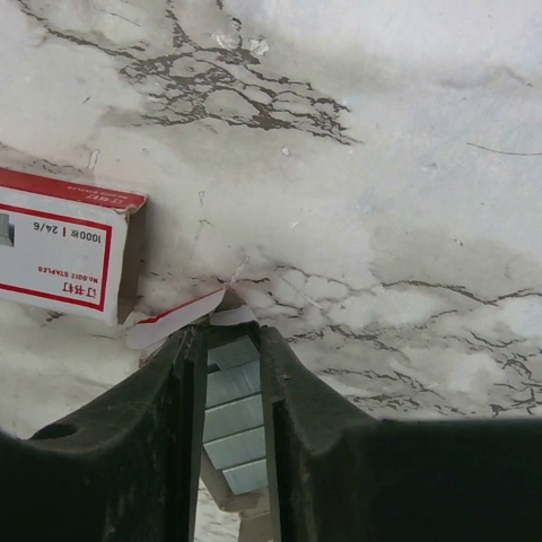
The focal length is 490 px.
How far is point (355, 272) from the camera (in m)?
0.157
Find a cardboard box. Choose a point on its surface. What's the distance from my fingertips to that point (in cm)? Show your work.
Where the fingertips would meet: pixel (231, 336), depth: about 14.9 cm
Cardboard box: pixel (22, 237), depth: about 14.4 cm
Ahead = object depth - fingertip depth = 14.4 - 14.9 = -0.5 cm
Right of the fingertips: about -6.1 cm
Down from the fingertips: about -3.0 cm
Distance = sqrt(ahead^2 + right^2 + down^2) = sqrt((-0.5)^2 + (-6.1)^2 + (-3.0)^2) = 6.8 cm
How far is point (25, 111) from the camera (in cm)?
14.7
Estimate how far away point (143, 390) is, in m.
0.093
